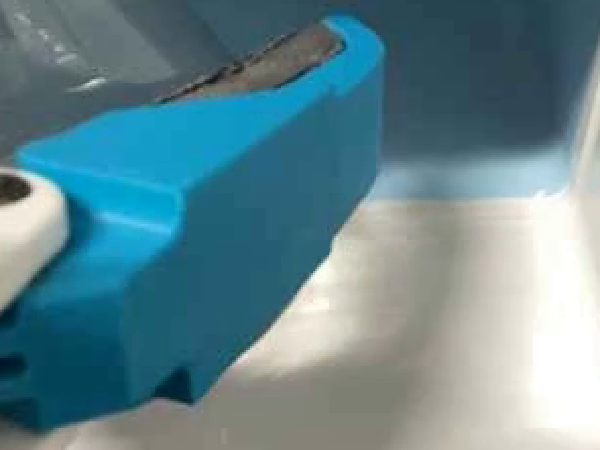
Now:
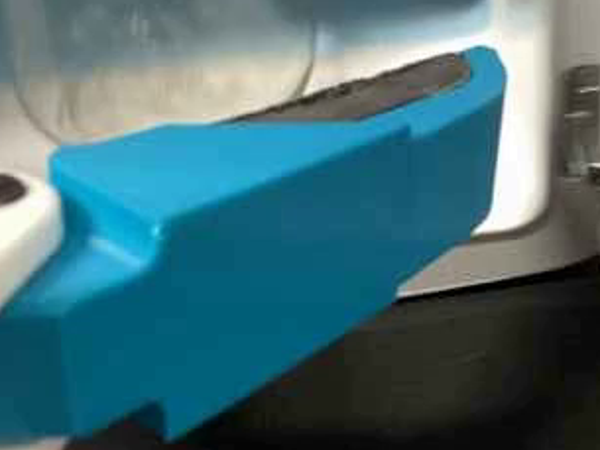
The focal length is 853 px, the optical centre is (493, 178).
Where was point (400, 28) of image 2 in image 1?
[465, 174]
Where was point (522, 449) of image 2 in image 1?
out of view
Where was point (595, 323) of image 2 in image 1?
out of view
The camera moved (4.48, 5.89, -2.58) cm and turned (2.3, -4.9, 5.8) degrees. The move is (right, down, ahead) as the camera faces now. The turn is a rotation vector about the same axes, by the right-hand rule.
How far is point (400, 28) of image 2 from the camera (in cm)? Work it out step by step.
Match in image 1: (465, 174)
Lens distortion: small
Without the rotation = (465, 174) rotated by (-2.3, 4.9, -5.8) degrees = (539, 207)
Shift in y = 207 - 28 = 179 px
Pixels from centre = 207 - 178 = 29 px
Depth = (focal length * move down - pixels from centre * move ahead) / shift = (853 * 5.89 - 29 * (-2.58)) / 179 = (5024.17 - (-74.82)) / 179 = 5098.99 / 179 = 28.5 cm
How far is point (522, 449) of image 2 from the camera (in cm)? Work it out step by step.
Match in image 1: out of view, so can't triangulate
Estimated depth ≈ 21.1 cm
